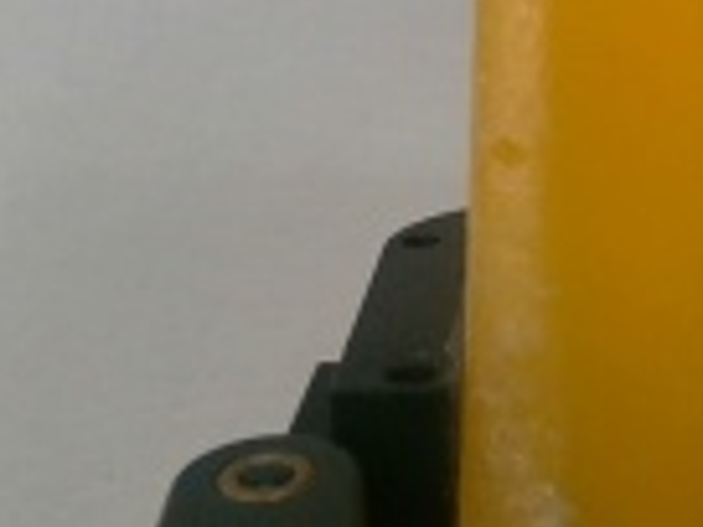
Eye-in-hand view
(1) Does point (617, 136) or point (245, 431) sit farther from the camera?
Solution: point (245, 431)
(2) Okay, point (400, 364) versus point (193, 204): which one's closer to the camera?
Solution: point (400, 364)
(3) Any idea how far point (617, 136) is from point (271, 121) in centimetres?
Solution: 11.1
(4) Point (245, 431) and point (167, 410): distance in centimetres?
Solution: 1.2
